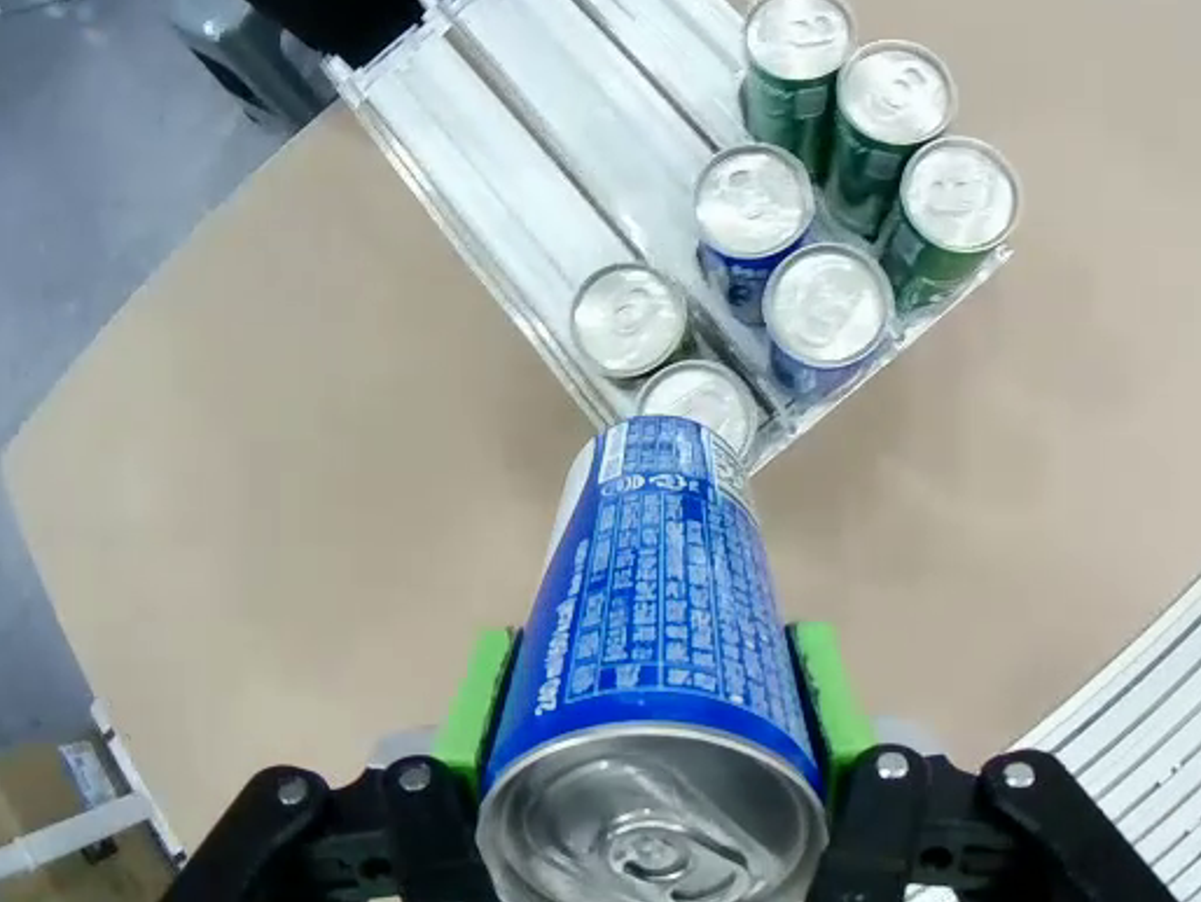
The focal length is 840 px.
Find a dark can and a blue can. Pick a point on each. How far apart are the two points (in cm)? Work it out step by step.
Dark can: at (959, 192), depth ≈ 33.1 cm
Blue can: at (755, 197), depth ≈ 34.3 cm
Gap across the image ≈ 8.6 cm
Depth gap = 34.3 - 33.1 = 1.2 cm
Straight-line distance = √(gap across the image² + depth gap²) = √(8.6² + 1.2²) = 8.7 cm
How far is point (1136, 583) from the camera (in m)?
0.43
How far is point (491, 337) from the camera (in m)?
0.50
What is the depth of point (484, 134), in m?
0.51
